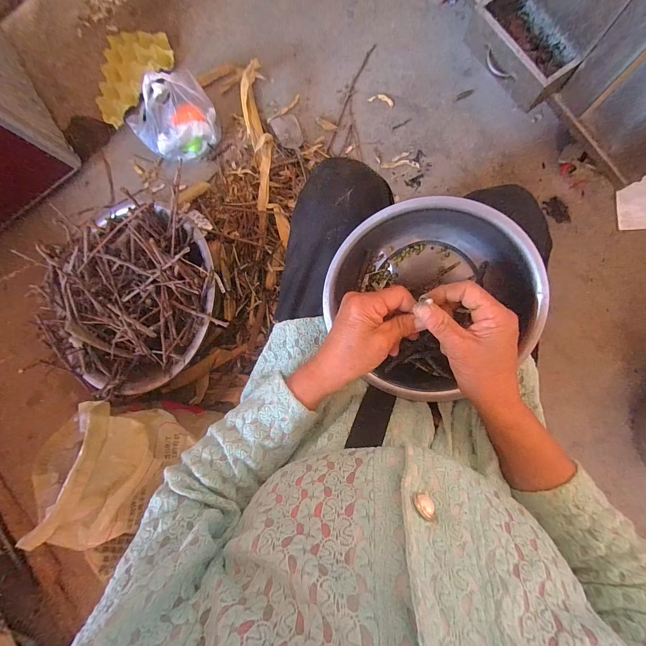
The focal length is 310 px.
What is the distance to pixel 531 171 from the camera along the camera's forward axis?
718 millimetres

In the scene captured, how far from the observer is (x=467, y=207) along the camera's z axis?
0.266m

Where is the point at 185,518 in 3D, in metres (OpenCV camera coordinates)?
(-0.115, 0.165, 0.263)

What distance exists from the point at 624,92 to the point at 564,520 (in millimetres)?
669

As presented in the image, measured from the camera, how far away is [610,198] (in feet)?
2.280

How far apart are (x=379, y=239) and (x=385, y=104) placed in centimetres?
61.5

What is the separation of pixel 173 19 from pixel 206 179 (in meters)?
0.428

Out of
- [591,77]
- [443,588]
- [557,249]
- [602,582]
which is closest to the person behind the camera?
[443,588]

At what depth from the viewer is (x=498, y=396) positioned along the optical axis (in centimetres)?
26.1

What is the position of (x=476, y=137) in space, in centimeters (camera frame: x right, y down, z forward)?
(36.2, -43.6, 73.7)

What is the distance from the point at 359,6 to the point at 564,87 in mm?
532

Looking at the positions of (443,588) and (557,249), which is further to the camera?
(557,249)

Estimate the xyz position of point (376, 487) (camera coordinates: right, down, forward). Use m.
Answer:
(0.038, 0.119, 0.226)

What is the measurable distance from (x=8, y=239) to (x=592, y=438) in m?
1.458

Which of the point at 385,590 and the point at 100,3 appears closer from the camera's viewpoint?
the point at 385,590

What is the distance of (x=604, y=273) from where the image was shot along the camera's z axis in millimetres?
694

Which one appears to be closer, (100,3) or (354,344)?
(354,344)

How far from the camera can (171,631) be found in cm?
17.2

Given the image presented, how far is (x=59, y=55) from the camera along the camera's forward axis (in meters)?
0.812

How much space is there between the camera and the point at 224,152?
786 mm

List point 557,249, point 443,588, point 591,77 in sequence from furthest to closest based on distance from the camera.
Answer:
1. point 557,249
2. point 591,77
3. point 443,588

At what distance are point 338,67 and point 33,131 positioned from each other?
27.83 inches

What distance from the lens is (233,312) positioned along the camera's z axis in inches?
29.38
